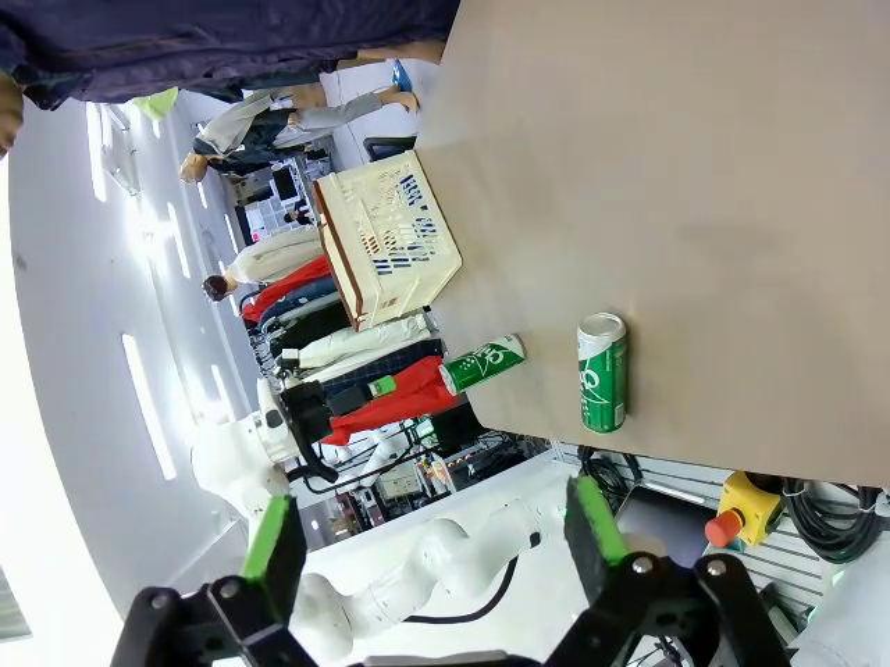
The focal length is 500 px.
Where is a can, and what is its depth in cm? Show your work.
Position in the image: (601, 332)
Edge pixels: (580, 373), (626, 373)
Apparent span = 626 - 580 = 46 px
Physical span ~ 5.0 cm
Depth = focal length * physical span / apparent span = 500 * 5.0 / 46 = 54.3 cm
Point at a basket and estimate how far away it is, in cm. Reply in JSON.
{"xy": [387, 242], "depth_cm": 87.9}
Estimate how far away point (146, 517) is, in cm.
254.3
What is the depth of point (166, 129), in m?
5.756
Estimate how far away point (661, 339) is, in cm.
44.9
